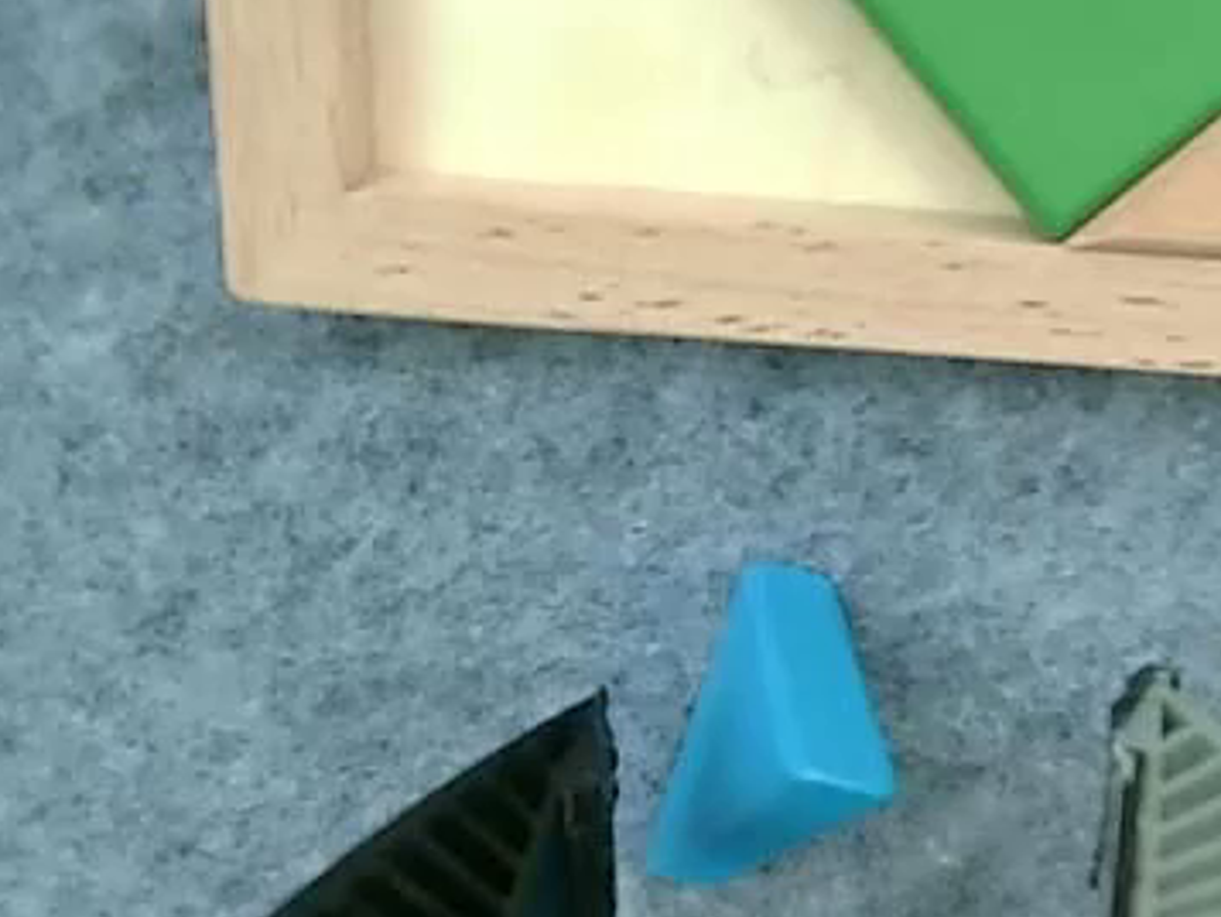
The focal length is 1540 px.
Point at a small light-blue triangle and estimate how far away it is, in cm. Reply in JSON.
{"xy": [781, 757], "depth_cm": 11.4}
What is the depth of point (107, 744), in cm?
14.3
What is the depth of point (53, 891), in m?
0.15
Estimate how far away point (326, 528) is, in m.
0.13
